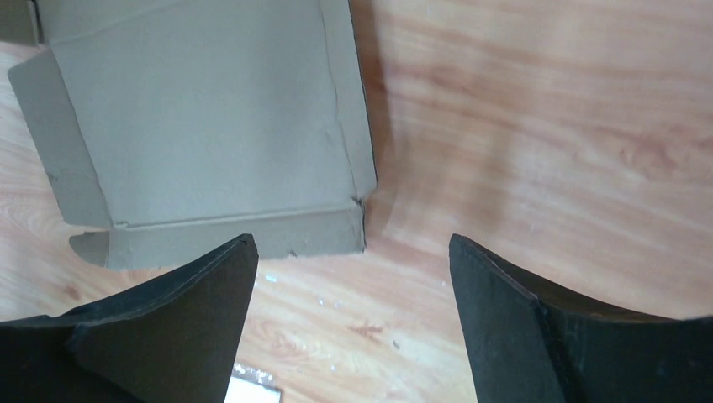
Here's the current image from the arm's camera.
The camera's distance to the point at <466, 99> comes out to 0.182 metres.
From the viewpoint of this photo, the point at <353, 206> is 0.216 metres away.
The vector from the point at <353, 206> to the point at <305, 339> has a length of 0.109 metres.
